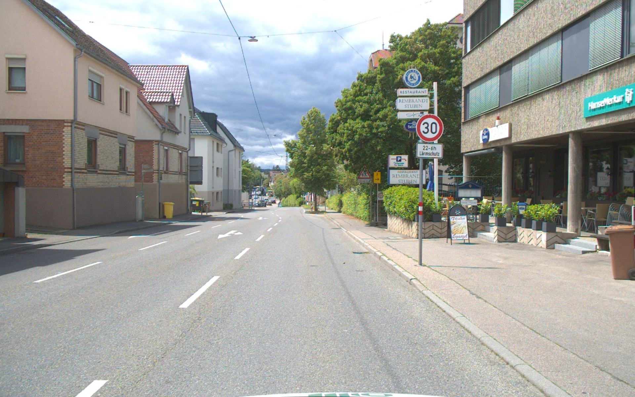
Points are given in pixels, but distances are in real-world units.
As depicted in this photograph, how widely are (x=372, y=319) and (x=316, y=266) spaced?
5517 millimetres

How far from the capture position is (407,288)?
9353 mm

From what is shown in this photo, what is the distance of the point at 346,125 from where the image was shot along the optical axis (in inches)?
1125

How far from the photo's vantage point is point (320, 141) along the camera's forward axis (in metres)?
59.6

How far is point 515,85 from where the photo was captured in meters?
20.0

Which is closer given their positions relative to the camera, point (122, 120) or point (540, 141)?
point (540, 141)

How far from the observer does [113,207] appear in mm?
27458

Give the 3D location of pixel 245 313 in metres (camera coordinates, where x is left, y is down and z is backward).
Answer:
(1.06, 1.54, -7.31)

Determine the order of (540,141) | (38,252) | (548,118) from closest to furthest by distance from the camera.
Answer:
(38,252), (548,118), (540,141)

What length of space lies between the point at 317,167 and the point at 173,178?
20735mm

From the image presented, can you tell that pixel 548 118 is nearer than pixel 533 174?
Yes

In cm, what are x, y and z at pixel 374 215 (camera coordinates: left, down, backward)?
(-305, 114, -3170)

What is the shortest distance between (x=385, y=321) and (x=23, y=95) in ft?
70.1

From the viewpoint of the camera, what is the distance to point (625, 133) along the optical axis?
15988 millimetres

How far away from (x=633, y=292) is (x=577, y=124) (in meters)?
7.85

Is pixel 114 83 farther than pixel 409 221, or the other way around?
pixel 114 83

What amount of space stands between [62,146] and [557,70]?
1947 centimetres

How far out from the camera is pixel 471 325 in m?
6.56

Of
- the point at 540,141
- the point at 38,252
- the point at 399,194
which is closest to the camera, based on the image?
the point at 38,252

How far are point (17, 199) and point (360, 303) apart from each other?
1544 cm

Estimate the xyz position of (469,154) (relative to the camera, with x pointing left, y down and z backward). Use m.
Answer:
(-6.89, -1.83, -25.15)

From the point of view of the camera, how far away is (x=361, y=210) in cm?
3538

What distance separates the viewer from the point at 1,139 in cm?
2266
